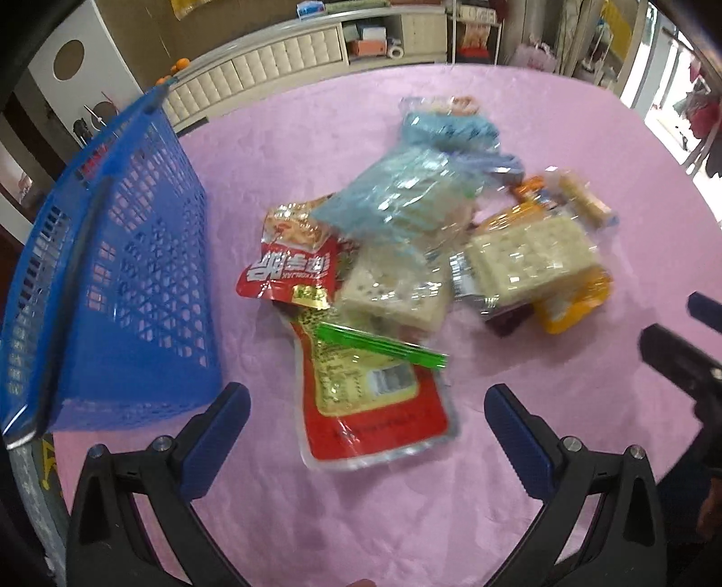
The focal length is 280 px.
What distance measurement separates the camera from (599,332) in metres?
0.111

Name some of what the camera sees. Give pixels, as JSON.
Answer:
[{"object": "blue basket", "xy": [122, 280]}, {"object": "red pouch", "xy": [370, 398]}]

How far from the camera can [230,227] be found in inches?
6.63

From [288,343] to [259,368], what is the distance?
0.020 meters

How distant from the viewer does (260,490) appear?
0.337 feet

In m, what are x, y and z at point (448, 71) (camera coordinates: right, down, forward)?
(0.103, -0.288, 0.242)

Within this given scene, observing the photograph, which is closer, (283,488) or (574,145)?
(283,488)

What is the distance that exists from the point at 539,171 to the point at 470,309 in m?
0.132

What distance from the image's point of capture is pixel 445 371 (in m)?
0.117

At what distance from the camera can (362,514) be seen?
9.5 centimetres

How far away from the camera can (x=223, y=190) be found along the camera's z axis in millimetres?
187

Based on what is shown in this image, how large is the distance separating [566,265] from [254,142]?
259 mm

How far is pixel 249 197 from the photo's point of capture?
0.177 m

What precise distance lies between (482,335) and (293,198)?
5.56 inches

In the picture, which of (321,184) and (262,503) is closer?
(262,503)

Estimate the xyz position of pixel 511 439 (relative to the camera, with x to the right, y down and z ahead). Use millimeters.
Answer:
(49, 45, 74)

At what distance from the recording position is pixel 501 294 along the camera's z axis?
0.099 metres

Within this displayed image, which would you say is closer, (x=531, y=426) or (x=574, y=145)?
(x=531, y=426)
